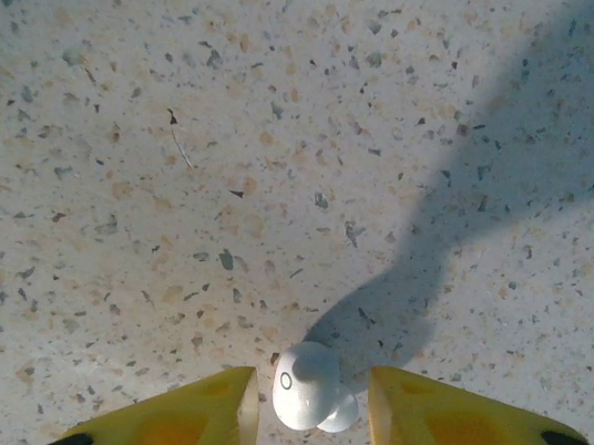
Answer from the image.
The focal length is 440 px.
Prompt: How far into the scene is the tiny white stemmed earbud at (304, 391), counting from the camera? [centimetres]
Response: 9.9 cm.

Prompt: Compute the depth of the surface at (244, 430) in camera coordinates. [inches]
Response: Its depth is about 3.0 in.

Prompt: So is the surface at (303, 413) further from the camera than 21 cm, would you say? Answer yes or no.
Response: No.

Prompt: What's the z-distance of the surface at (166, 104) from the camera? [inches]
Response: I'd say 3.7 in.

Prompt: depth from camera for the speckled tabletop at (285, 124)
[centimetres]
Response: Approximately 9.9 cm.

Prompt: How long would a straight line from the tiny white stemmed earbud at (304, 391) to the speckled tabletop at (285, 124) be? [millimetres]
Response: About 61 mm apart.

